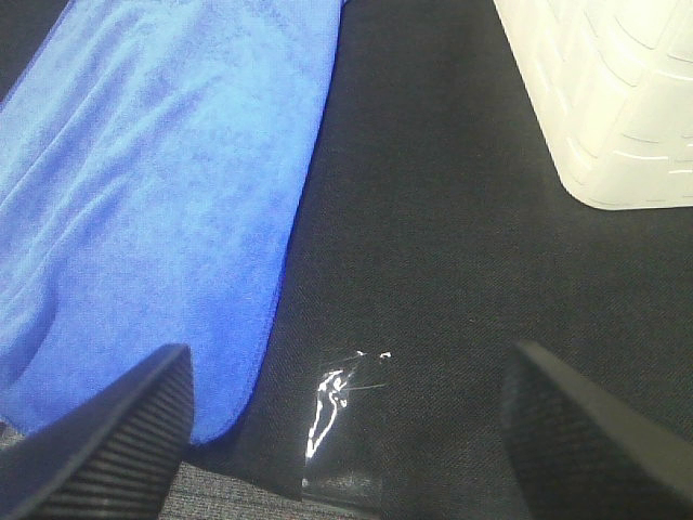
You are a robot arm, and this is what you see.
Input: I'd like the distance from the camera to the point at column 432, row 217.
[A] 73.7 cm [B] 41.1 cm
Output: B
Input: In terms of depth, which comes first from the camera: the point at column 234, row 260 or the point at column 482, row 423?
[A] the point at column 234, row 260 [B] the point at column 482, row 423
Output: B
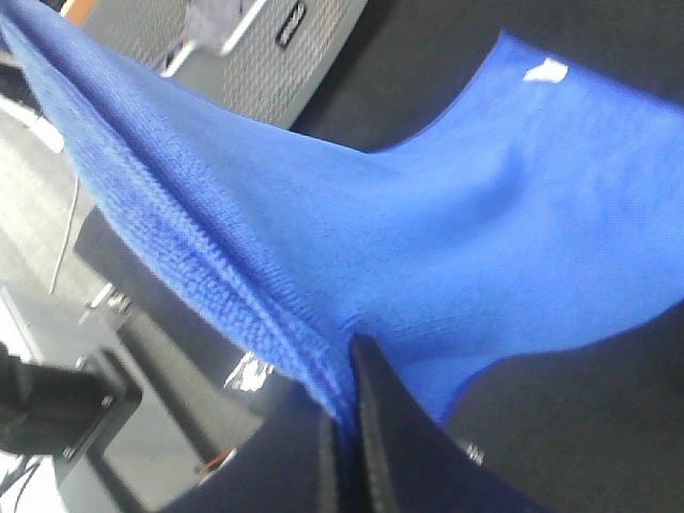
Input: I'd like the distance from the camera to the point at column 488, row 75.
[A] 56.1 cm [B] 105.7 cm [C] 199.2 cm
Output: A
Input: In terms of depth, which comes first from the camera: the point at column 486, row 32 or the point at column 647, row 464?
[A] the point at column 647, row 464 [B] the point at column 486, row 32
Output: A
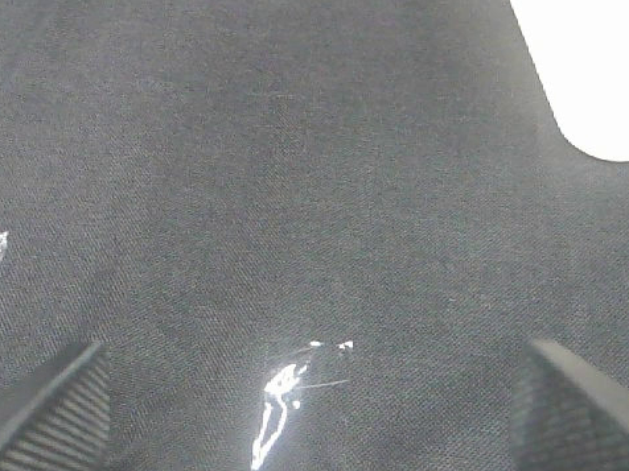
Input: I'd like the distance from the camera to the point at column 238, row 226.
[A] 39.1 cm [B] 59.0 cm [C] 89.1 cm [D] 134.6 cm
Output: A
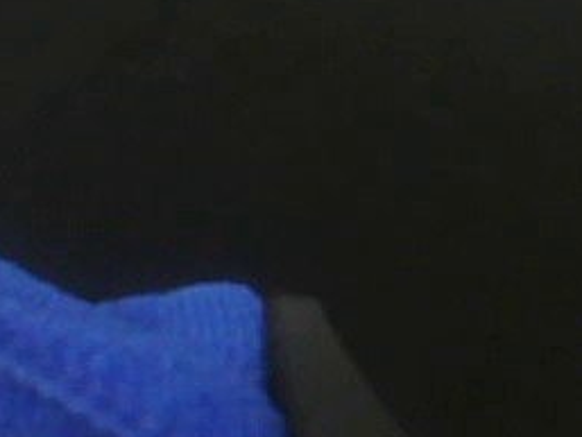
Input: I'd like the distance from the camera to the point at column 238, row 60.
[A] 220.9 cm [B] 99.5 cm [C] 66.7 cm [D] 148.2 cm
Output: C
